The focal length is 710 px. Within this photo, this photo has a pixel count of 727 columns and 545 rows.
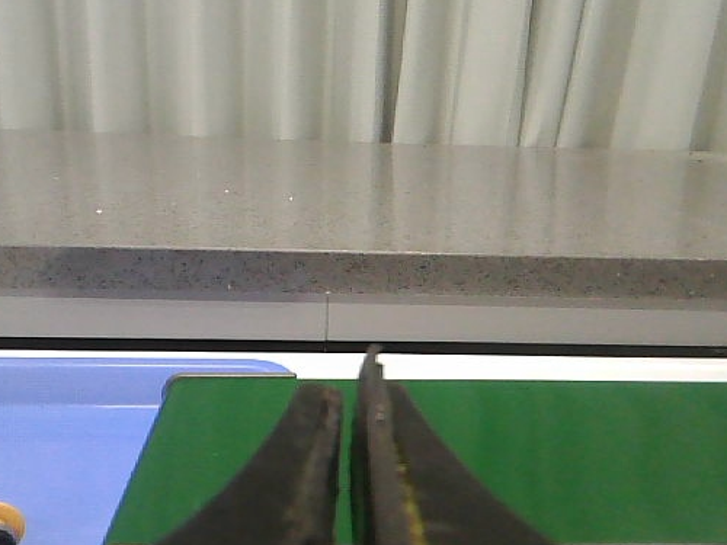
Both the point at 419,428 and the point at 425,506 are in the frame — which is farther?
the point at 419,428

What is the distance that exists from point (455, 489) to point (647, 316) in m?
0.610

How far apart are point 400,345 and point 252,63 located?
0.654 m

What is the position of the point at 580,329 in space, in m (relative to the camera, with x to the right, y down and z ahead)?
(0.193, 0.050, 0.640)

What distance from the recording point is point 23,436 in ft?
1.587

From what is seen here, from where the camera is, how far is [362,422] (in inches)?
4.04

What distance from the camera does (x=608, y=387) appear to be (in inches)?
17.39

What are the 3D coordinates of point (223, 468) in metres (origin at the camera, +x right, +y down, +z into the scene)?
(-0.069, 0.096, 0.351)

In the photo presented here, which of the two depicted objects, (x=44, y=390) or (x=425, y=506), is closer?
(x=425, y=506)

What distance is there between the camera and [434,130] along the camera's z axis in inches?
47.28

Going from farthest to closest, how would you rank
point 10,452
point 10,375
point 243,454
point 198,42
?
point 198,42 → point 10,375 → point 10,452 → point 243,454

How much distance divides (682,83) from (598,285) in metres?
0.697

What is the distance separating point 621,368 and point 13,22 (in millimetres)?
978

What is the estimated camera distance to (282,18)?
1.088 m

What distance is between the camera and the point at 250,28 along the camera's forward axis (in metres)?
1.096

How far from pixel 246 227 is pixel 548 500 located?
1.328 ft

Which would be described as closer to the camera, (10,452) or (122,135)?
(10,452)

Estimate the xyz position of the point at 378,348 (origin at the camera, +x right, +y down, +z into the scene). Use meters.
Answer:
(0.014, 0.067, 0.636)

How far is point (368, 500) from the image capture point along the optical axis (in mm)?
86

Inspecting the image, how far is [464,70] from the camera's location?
1142 mm

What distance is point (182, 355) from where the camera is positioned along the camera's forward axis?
613mm

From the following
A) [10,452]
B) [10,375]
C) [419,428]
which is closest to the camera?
[419,428]

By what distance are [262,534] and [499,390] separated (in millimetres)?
380
